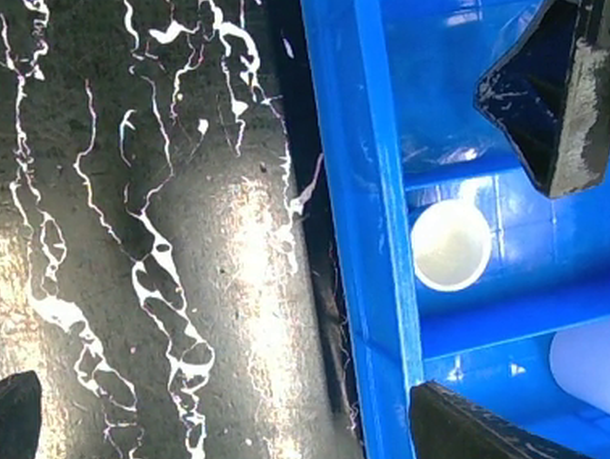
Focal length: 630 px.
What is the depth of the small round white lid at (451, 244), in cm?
31.5
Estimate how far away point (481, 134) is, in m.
0.345
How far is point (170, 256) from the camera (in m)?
0.335
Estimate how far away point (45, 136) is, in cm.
31.3
